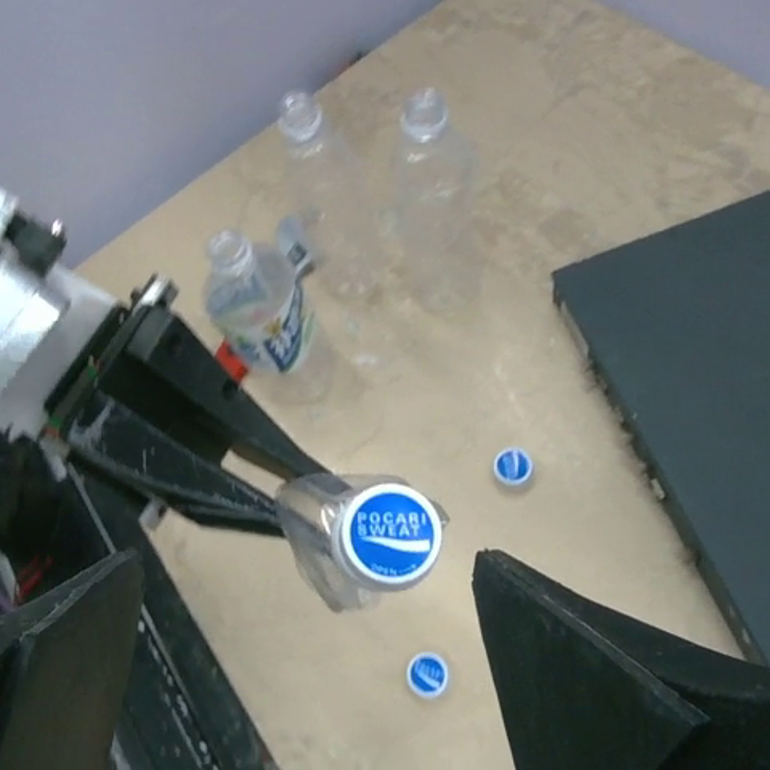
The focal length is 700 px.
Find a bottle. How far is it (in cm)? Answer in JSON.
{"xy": [435, 156], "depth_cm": 49.0}
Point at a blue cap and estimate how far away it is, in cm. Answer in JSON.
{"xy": [427, 672], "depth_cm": 49.3}
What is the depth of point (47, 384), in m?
0.254
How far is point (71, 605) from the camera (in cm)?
10.1
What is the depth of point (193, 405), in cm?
27.8
